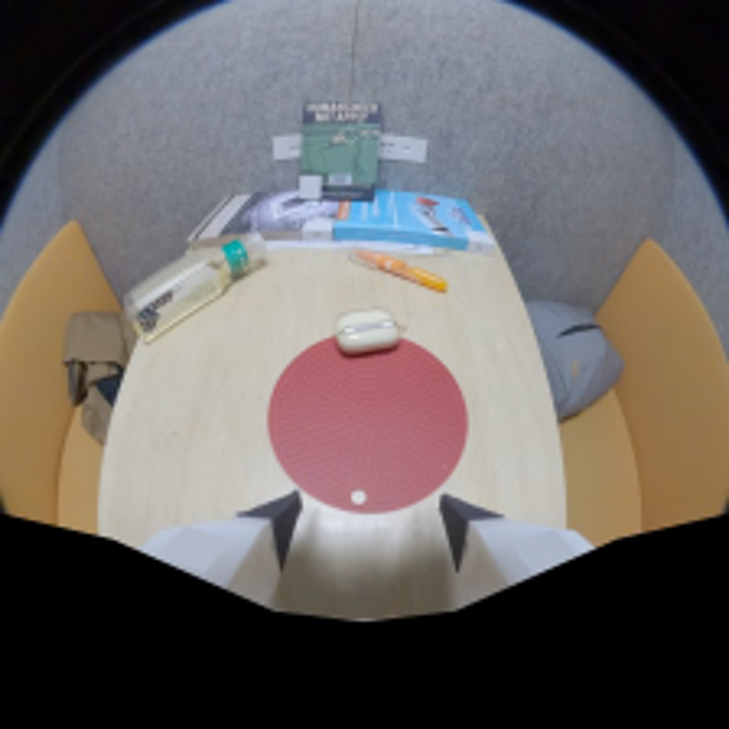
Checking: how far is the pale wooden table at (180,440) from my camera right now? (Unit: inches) 8 in.
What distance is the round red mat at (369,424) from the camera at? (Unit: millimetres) 235 mm.
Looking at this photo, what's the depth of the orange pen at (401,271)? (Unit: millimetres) 344 mm.
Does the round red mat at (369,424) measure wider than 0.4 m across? Nope.
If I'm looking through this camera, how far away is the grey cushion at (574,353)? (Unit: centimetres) 46 cm.
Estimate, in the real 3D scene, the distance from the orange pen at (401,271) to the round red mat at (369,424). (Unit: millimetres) 206 mm.
